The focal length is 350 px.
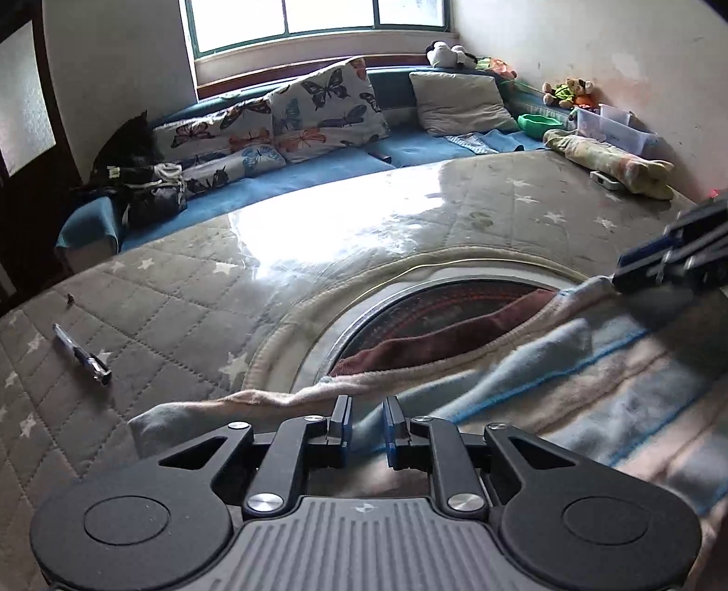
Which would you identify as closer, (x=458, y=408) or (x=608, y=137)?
(x=458, y=408)

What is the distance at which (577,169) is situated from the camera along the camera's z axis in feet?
1.473

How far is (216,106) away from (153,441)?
1762 millimetres

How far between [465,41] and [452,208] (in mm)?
2822

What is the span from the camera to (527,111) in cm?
178.0

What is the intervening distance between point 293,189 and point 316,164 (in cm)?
27.5

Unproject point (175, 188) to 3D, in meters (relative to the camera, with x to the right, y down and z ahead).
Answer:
(-0.735, -0.434, 1.163)

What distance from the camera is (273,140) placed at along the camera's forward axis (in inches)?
58.31

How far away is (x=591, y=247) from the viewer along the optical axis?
0.925 ft

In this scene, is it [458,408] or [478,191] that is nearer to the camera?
[458,408]

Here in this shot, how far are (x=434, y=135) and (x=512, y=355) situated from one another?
1.730 metres

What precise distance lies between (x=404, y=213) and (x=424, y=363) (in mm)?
192

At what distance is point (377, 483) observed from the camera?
138 mm

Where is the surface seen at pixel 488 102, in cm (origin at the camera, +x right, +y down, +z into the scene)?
(74.2, -118.1, 174.4)

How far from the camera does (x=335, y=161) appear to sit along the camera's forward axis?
4.652 ft

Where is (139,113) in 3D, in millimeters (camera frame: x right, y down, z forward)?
(-1146, -963, 1307)

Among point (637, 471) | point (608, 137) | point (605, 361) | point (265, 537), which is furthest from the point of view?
point (608, 137)

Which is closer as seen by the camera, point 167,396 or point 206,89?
point 167,396

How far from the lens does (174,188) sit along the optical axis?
115.6 centimetres

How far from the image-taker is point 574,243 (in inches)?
11.28

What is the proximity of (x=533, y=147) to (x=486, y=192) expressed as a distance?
1.424m

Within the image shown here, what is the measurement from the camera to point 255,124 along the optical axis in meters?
1.432

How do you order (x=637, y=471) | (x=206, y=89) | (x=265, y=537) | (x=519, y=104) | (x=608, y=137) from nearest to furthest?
(x=265, y=537)
(x=637, y=471)
(x=608, y=137)
(x=206, y=89)
(x=519, y=104)
